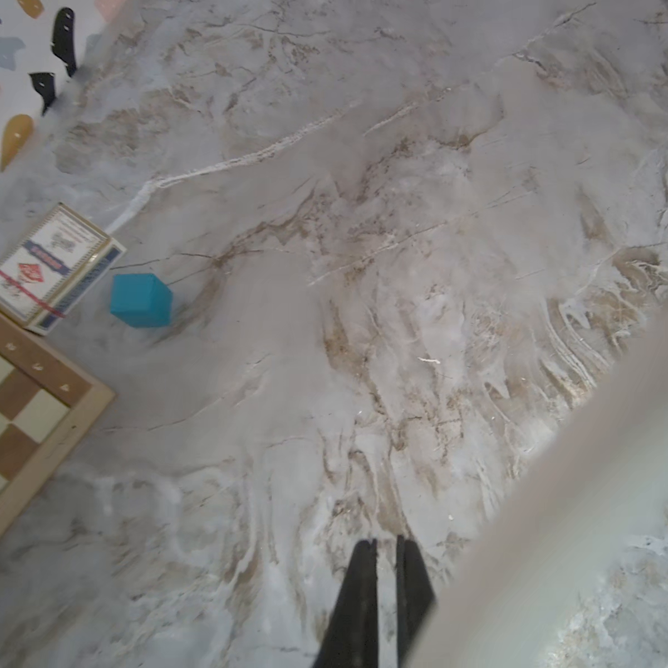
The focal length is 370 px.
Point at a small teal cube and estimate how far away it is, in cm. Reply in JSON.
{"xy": [142, 300], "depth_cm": 27.6}
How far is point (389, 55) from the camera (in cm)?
39.8
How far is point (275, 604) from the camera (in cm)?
24.8
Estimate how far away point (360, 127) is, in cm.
36.9
